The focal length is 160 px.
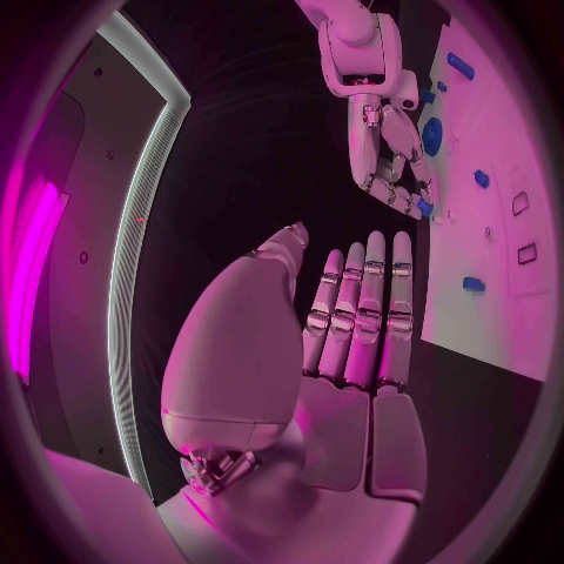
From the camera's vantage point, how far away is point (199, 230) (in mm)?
838

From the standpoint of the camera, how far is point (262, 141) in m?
0.79

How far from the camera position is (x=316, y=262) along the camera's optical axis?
2.096ft

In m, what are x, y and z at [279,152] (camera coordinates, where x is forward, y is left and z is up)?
(0.752, 0.031, 0.557)

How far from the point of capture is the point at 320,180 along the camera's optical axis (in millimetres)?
674

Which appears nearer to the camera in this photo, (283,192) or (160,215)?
(283,192)

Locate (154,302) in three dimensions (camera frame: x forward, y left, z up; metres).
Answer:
(0.902, 0.911, -0.112)

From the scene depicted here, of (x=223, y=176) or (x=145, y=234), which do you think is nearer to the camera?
(x=223, y=176)

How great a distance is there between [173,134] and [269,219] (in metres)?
1.41

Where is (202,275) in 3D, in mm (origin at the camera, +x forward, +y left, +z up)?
(794, 438, 30)

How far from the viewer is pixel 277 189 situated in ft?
2.38

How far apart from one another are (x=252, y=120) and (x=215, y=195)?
1.623ft

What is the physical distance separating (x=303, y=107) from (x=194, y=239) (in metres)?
0.93

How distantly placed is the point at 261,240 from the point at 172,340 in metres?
0.74

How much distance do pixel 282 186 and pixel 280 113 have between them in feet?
1.60

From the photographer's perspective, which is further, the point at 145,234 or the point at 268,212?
the point at 145,234

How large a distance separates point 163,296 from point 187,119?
4.718 feet

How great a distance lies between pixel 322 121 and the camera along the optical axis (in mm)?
714

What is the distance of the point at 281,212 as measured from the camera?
706mm

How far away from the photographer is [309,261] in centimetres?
64.0

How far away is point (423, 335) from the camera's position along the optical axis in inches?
8.48
